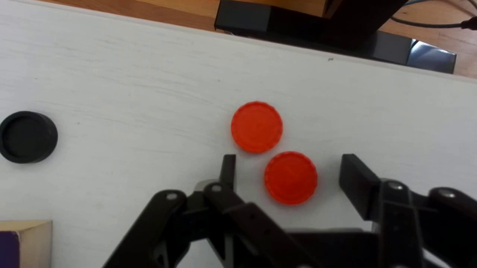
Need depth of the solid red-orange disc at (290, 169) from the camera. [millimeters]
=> Approx. 163 mm
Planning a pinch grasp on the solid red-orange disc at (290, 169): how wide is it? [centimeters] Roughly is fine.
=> Approx. 3 cm
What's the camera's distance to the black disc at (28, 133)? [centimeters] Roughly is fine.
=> Approx. 16 cm
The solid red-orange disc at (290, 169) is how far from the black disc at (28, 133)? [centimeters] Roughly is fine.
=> Approx. 16 cm
